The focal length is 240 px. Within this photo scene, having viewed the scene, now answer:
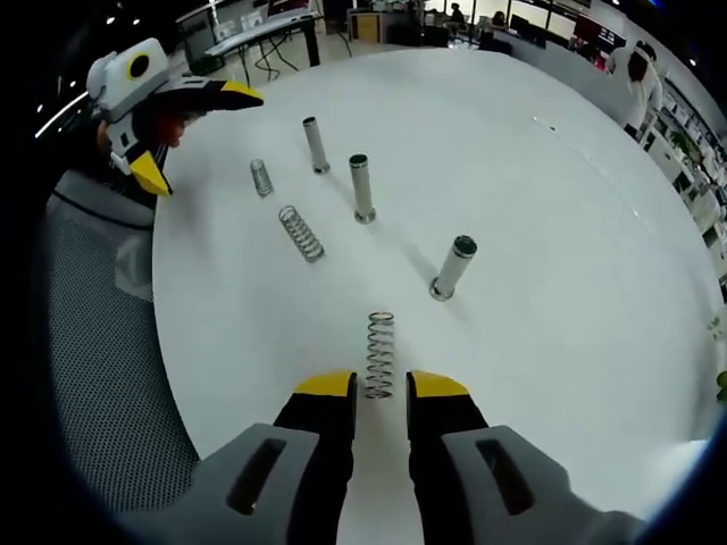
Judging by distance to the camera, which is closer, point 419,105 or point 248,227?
point 248,227

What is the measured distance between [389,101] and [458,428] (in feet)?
1.219

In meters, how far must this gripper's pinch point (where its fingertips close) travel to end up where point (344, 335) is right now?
0.036

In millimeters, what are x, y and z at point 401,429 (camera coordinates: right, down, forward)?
(17, 92, 117)

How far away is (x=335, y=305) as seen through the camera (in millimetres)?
154

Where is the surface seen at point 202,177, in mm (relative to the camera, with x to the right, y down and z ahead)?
(-217, -119, 237)

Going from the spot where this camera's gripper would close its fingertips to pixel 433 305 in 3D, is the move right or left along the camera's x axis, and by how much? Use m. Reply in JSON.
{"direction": "right", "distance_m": 0.035}

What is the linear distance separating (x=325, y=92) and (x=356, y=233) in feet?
1.026

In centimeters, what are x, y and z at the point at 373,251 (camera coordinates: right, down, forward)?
(0.1, -1.3, 17.2)

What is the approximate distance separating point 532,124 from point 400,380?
1.345ft

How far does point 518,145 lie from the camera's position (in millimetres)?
235

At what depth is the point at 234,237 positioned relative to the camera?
0.186 metres

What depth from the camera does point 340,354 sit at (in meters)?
0.140

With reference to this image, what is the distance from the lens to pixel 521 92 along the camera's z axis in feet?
1.143

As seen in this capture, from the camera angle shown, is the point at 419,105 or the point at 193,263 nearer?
the point at 193,263

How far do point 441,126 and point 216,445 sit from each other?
1.263 ft

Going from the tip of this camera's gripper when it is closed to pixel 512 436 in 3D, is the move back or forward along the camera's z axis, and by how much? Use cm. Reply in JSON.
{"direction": "back", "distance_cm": 7.7}

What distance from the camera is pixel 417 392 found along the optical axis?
8.7 centimetres

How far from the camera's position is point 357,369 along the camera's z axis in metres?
0.135

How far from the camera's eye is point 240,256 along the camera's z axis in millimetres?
177

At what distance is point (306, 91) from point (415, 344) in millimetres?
438

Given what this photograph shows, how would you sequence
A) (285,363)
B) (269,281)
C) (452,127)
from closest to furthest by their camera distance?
(285,363) → (269,281) → (452,127)

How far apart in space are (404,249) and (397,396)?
0.327ft

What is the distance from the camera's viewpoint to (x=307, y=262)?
170 mm

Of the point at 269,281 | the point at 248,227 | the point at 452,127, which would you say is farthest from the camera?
the point at 452,127

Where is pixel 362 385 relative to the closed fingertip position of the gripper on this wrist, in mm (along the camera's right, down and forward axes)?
(-9, 6, 5)

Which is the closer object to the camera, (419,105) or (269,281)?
(269,281)
